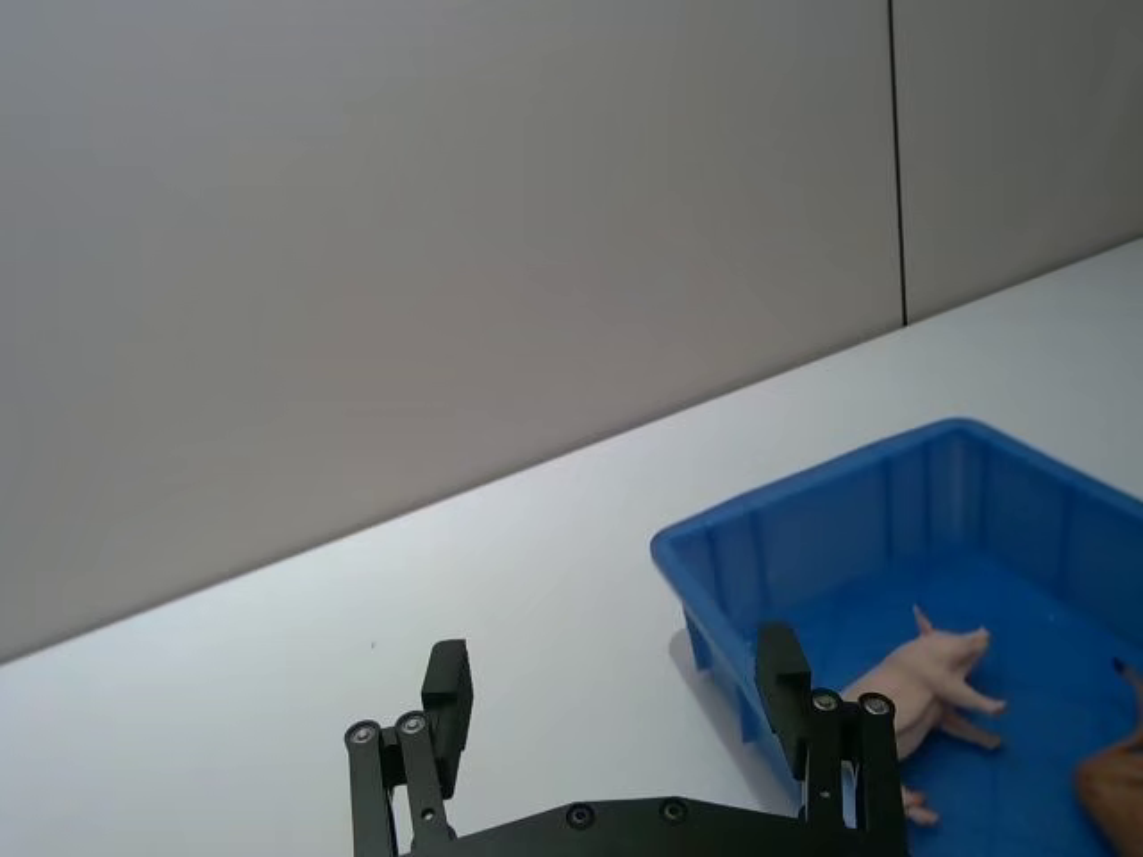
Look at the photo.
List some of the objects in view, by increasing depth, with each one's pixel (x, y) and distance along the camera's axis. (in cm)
pink toy pig: [926, 677], 26.5 cm
blue plastic bin: [965, 522], 35.3 cm

